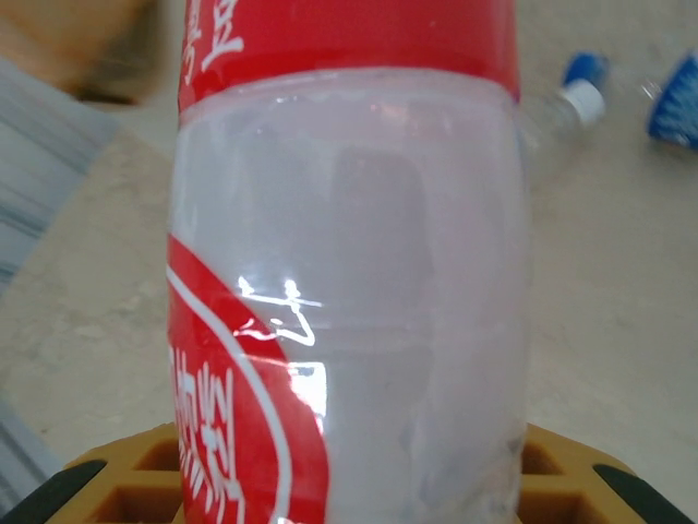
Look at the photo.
camera range to the spot at (39, 192) = 0.62 meters
the spot at (97, 247) depth = 0.51 meters
line length the spot at (39, 192) to the spot at (683, 331) = 0.75 meters
further back: the spot at (683, 331) or the spot at (617, 215) = the spot at (617, 215)
the spot at (409, 340) distance from viewpoint = 0.06 meters
distance from the spot at (409, 340) to the spot at (617, 215) = 0.31 meters
distance between the spot at (632, 245) and the spot at (97, 247) = 0.54 meters
range to the spot at (527, 364) = 0.29 meters
